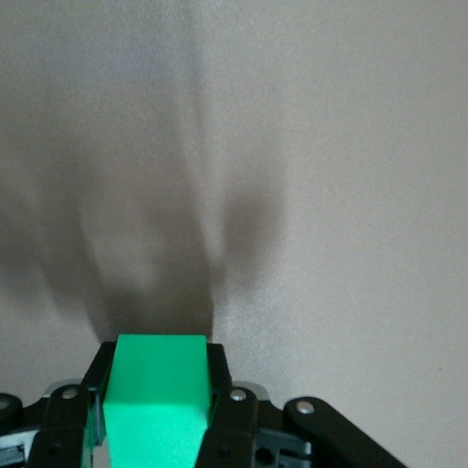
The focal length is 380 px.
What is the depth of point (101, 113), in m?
0.135
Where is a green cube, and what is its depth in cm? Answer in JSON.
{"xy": [158, 397], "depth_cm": 12.0}
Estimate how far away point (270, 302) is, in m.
0.163
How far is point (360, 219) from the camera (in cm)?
15.2
